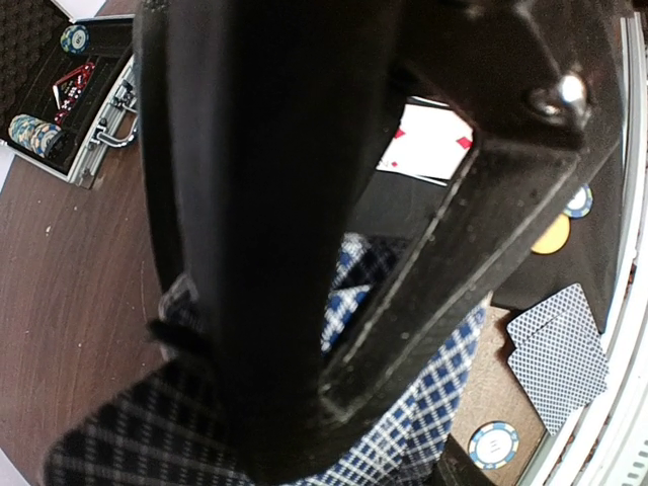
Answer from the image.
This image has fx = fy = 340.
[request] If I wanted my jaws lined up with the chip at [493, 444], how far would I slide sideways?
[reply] 11.8 centimeters right.
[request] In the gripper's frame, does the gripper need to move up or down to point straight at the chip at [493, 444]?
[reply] Down.
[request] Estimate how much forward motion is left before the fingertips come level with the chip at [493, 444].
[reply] ~6.7 centimeters.
